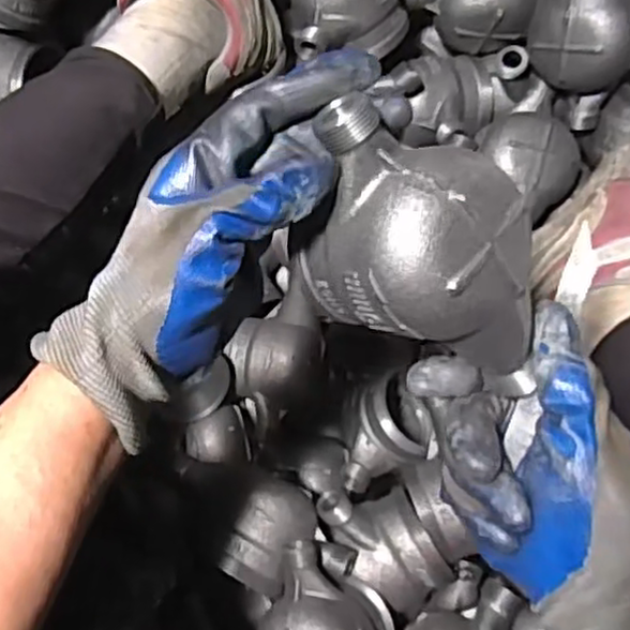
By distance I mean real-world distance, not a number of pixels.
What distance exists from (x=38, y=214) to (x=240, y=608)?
0.37 m

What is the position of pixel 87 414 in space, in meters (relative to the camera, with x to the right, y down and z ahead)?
(-0.094, 0.041, 0.291)

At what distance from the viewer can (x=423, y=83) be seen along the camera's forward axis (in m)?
0.66

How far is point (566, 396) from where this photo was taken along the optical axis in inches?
13.93

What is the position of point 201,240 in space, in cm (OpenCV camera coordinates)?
(-4.4, -2.9, 27.6)

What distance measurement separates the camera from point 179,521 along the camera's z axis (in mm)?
599

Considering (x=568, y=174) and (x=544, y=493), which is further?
(x=568, y=174)

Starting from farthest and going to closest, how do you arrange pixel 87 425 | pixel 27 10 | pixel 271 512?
pixel 271 512, pixel 27 10, pixel 87 425

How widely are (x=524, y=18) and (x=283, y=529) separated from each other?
1.505 feet

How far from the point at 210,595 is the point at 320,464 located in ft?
0.49

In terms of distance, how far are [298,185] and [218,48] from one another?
276 millimetres

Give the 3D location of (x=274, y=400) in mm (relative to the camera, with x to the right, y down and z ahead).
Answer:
(-40, 76, 668)

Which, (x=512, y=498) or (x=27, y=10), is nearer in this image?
(x=512, y=498)

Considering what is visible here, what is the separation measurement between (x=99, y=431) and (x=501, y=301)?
0.567 feet

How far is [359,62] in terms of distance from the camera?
0.999 feet

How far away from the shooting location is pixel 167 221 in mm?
280

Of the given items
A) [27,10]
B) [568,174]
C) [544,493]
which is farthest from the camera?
[568,174]

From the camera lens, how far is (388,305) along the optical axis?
310 mm

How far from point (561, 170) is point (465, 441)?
1.137 ft

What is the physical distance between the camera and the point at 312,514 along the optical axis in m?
0.59

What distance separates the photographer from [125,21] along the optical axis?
46.9cm

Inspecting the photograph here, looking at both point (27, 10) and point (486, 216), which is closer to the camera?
point (486, 216)

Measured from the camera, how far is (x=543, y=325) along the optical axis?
36.5 cm
